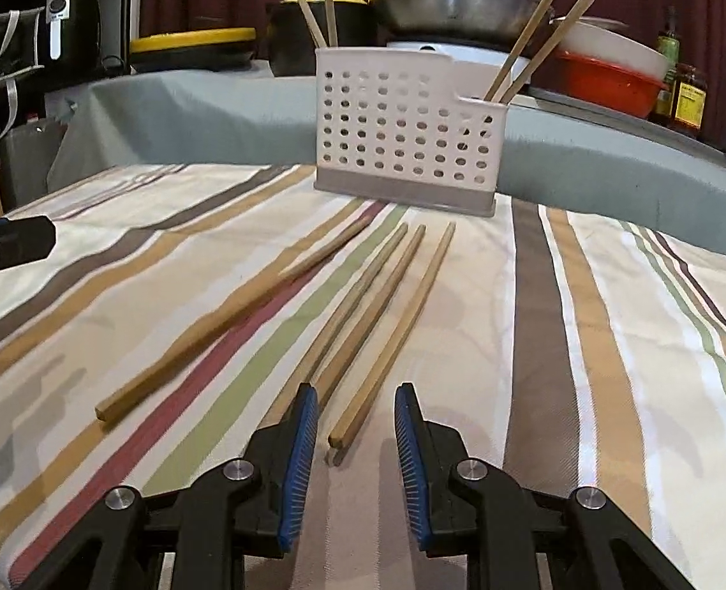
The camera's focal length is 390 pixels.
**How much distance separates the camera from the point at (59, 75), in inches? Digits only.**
26.5

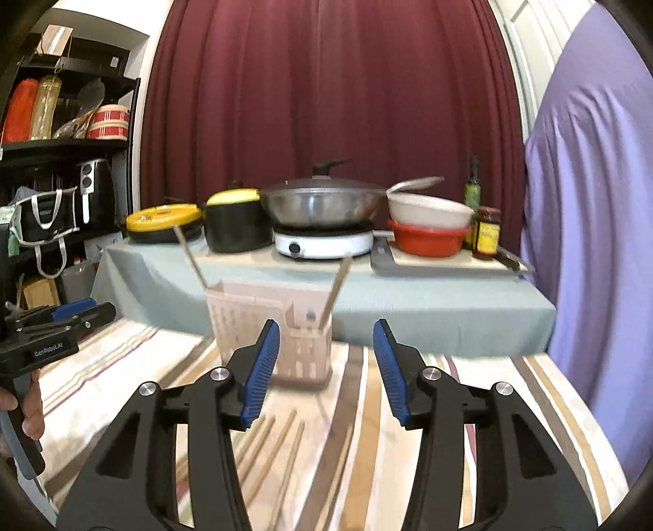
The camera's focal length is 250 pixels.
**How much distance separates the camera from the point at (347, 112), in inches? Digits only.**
32.6

